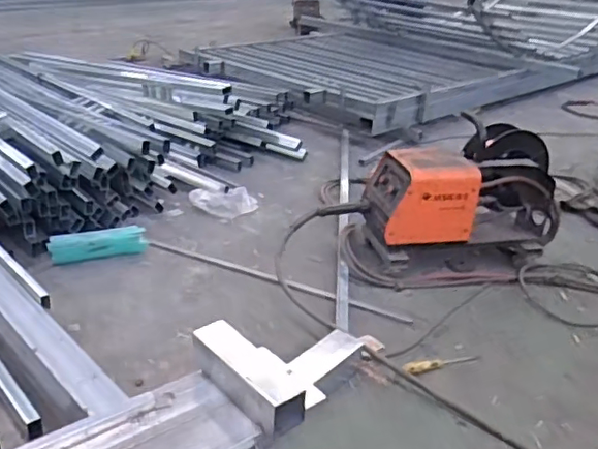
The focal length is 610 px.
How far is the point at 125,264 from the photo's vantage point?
168.9 cm

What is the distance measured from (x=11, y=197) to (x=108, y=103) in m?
0.778

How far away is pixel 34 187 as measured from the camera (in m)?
1.607

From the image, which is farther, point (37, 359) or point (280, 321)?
point (280, 321)

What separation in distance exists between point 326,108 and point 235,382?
6.146 ft

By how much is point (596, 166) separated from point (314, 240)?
1.239 m

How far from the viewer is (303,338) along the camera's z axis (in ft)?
4.786

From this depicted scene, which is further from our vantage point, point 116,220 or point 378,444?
point 116,220

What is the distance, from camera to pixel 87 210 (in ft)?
5.684

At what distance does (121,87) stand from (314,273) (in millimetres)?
1279

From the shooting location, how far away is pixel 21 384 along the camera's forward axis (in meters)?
1.192

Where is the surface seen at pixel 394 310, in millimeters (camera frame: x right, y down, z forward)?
(248, 226, 1621)

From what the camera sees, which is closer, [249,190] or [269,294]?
[269,294]

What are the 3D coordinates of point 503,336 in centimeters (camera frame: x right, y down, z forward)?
(50.5, 27.7, 154.5)

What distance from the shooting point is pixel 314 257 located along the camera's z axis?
171.5 centimetres

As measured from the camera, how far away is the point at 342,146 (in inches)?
93.95

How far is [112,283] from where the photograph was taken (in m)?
1.600

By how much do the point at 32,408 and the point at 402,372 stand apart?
772 millimetres

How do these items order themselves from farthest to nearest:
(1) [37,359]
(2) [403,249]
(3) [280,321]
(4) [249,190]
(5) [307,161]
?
(5) [307,161] → (4) [249,190] → (2) [403,249] → (3) [280,321] → (1) [37,359]

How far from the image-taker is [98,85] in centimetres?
248.8

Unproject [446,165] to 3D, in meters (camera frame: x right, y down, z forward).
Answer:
(0.376, -0.152, 1.587)

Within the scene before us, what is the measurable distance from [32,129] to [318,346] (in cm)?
102.7

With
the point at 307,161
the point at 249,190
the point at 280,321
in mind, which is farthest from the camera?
the point at 307,161
